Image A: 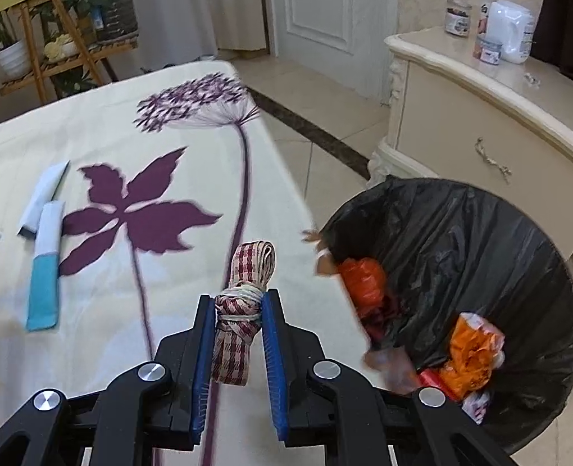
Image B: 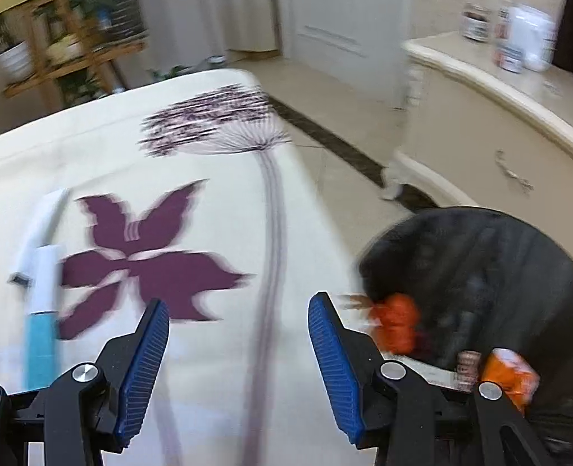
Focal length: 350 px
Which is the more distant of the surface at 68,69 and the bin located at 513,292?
surface at 68,69

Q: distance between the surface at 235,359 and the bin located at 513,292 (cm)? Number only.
28.1

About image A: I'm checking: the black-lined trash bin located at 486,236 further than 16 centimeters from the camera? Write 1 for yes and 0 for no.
1

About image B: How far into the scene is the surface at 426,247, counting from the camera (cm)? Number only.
31.0

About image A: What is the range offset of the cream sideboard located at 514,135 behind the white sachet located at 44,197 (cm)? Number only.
39.9

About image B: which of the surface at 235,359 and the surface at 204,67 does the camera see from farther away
surface at 204,67

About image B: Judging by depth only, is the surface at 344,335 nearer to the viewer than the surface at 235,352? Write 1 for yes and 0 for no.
1

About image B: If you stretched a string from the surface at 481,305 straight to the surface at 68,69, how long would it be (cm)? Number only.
126.9

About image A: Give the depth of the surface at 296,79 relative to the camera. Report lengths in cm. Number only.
174.7

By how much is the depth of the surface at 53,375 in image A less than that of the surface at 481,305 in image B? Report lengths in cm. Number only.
15.1

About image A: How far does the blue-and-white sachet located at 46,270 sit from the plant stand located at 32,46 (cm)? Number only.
115.4

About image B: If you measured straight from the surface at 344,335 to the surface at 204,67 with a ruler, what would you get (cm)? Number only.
204.8

